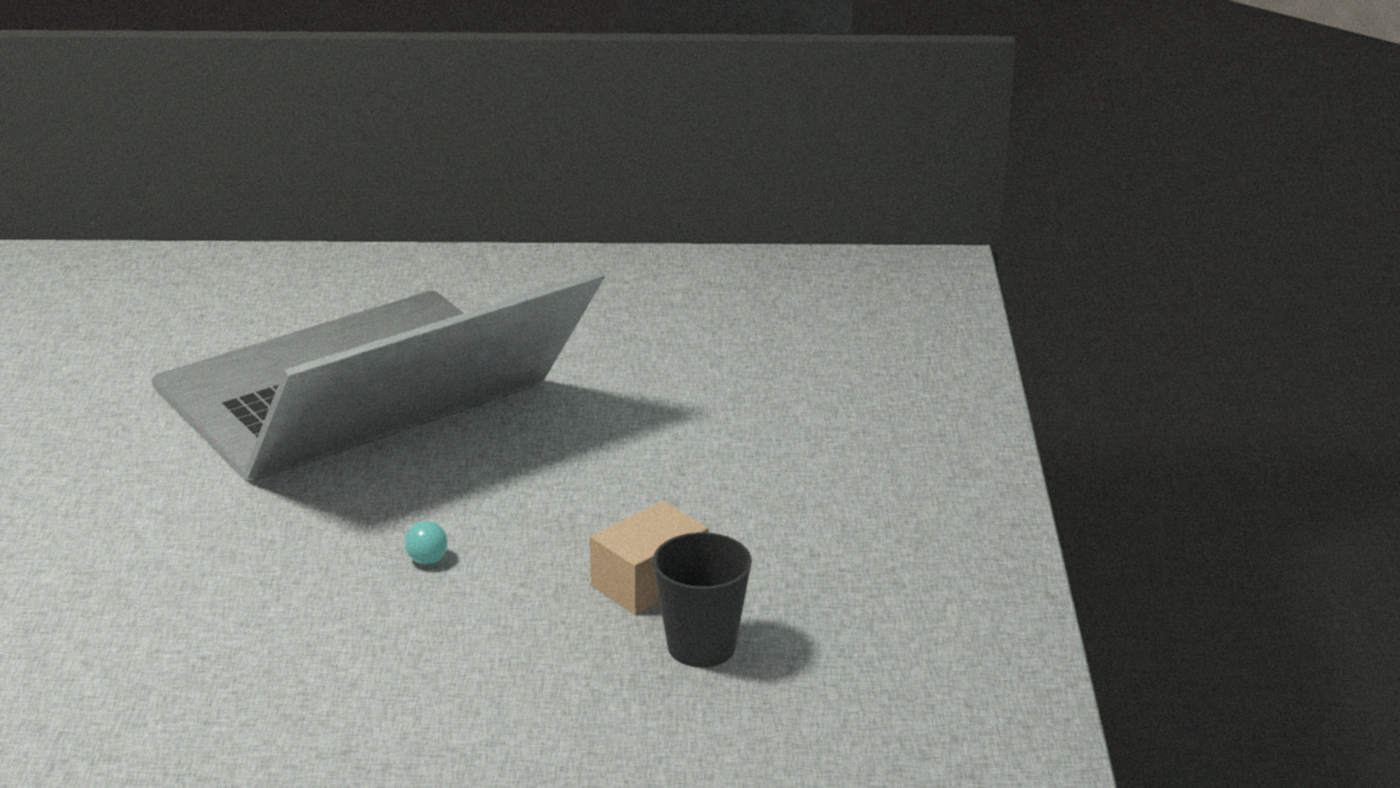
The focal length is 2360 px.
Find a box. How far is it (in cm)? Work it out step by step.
Location: (634, 554)
Edges: (607, 595), (669, 504)
Size in the image = sqrt((669 - 607)**2 + (595 - 504)**2) = 110 px
Actual size ~ 10.2 cm
Distance = focal length * actual size / size in the image = 2360 * 10.2 / 110 = 218.8 cm
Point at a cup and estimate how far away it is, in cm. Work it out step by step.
Location: (702, 595)
Edges: (702, 532), (702, 667)
Size in the image = 667 - 532 = 135 px
Actual size ~ 11.7 cm
Distance = focal length * actual size / size in the image = 2360 * 11.7 / 135 = 204.5 cm
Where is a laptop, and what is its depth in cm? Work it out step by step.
Location: (370, 374)
Edges: (196, 430), (584, 311)
Size in the image = sqrt((584 - 196)**2 + (430 - 311)**2) = 406 px
Actual size ~ 40.6 cm
Distance = focal length * actual size / size in the image = 2360 * 40.6 / 406 = 236.0 cm
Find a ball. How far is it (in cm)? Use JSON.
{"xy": [426, 542], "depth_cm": 215.2}
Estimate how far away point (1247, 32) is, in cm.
495.9
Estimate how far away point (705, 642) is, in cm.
202.6
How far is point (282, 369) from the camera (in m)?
2.459
